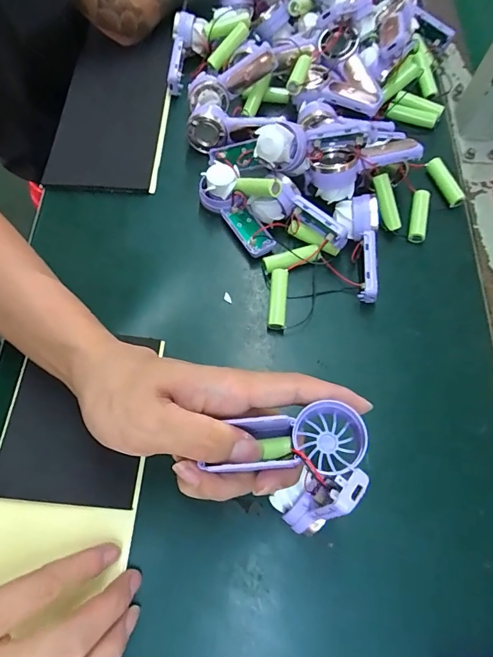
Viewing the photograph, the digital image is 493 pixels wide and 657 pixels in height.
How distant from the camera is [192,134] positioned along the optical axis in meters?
0.41

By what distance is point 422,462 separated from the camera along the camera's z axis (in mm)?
306

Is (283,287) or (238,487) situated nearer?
(238,487)

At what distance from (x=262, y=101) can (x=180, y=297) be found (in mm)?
261

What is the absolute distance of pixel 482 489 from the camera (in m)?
0.29

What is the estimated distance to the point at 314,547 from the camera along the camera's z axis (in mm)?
283

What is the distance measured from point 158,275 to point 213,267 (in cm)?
4.8

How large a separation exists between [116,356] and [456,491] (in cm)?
25.2

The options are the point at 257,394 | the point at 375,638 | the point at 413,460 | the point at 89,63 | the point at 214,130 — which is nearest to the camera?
the point at 257,394

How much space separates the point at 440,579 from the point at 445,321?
7.59 inches

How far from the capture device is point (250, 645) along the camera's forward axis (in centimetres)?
26.2

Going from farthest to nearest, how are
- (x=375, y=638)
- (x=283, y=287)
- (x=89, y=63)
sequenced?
1. (x=89, y=63)
2. (x=283, y=287)
3. (x=375, y=638)

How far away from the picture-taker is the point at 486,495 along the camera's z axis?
0.29 m

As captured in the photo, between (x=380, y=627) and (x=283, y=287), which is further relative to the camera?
(x=283, y=287)

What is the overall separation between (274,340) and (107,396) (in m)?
0.16

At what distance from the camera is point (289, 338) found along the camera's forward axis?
35.0 centimetres

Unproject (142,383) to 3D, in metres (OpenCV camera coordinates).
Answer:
(-0.058, 0.030, 0.231)

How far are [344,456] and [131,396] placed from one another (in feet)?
0.42

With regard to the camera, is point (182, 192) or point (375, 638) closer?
point (375, 638)

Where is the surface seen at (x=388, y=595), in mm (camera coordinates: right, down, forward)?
(93, 174, 274)

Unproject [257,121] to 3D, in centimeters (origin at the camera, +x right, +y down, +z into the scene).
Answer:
(1.0, -19.3, 38.9)

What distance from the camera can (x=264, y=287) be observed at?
14.42 inches

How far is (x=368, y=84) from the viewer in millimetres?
415
